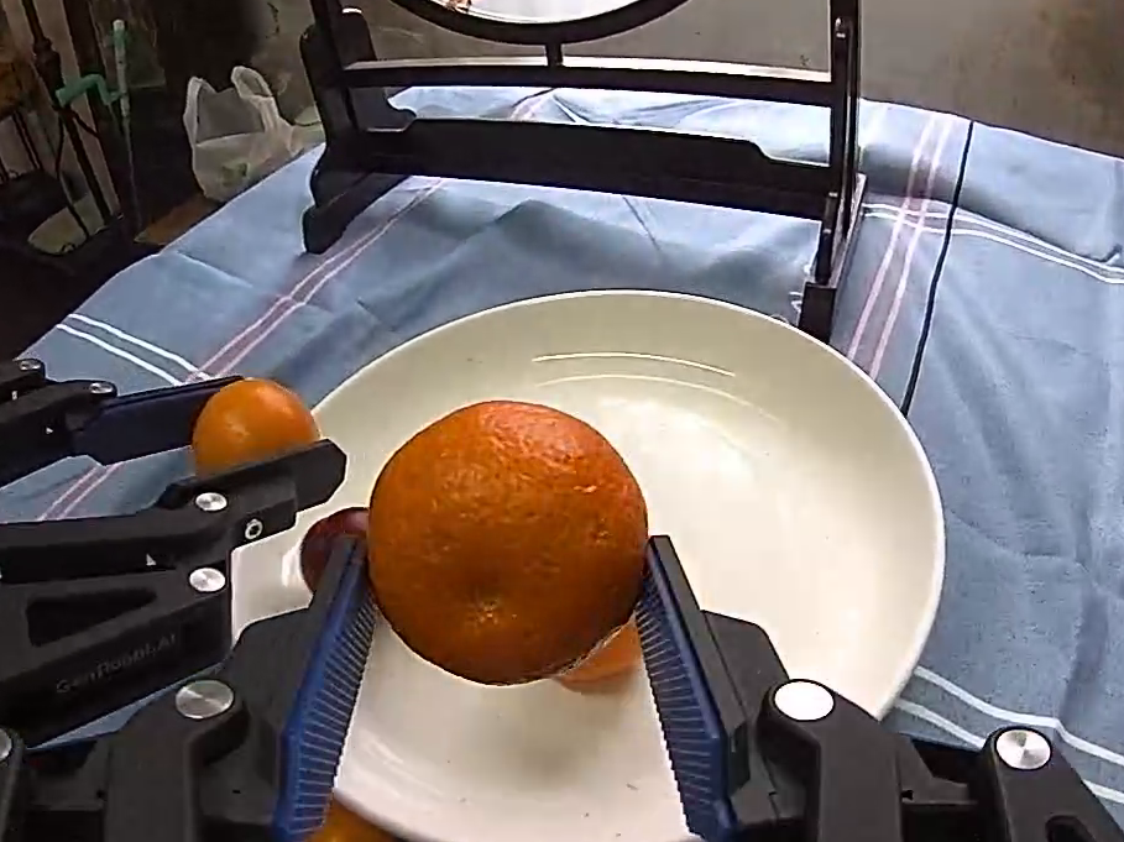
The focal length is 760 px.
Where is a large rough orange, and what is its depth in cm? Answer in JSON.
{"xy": [510, 537], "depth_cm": 10.3}
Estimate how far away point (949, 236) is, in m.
0.403
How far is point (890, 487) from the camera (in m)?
0.246
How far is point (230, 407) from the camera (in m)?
0.197
